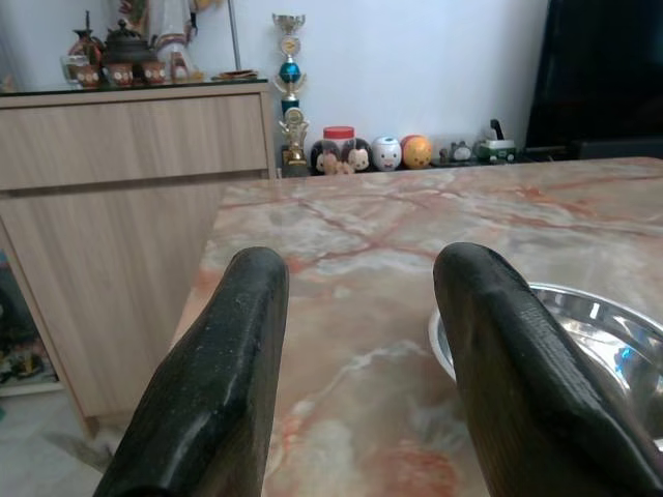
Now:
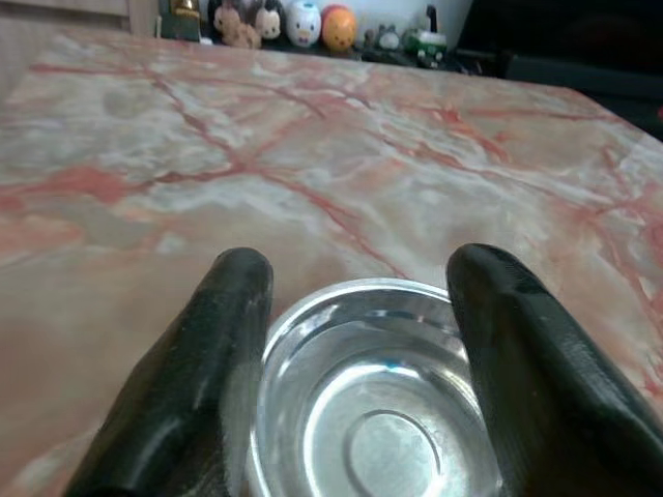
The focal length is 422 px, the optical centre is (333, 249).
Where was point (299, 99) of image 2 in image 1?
[405, 199]
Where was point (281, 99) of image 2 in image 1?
[391, 201]
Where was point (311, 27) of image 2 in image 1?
[394, 155]
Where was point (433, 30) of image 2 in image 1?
[500, 138]
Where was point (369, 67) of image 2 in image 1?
[453, 171]
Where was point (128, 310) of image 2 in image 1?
[328, 328]
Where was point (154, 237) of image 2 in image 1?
[331, 289]
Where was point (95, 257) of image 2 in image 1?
[297, 303]
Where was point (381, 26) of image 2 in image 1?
[453, 143]
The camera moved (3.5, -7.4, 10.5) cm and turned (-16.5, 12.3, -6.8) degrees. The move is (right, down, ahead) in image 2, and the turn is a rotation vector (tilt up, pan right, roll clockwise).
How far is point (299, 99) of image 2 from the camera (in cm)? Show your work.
Same point in image 1: (405, 199)
Lens distortion: small
With the camera's turn undone = (405, 199) rotated by (16.5, -12.3, 6.8) degrees = (329, 74)
Shift in x = 329 - 299 = 30 px
Pixels from centre = 329 - 333 = -4 px
Depth = (focal length × move right - pixels from centre × move ahead) / shift = (422 × 3.5 - (-4) × 10.5) / 30 = (1477 - (-42)) / 30 = 1519 / 30 = 50.6 cm
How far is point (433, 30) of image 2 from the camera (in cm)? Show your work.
Same point in image 1: (500, 138)
Lens distortion: small
With the camera's turn undone = (500, 138) rotated by (16.5, -12.3, 6.8) degrees = (435, 24)
Shift in y = 24 - 30 = -6 px, too small to triangulate
Estimated depth ≈ 129.7 cm
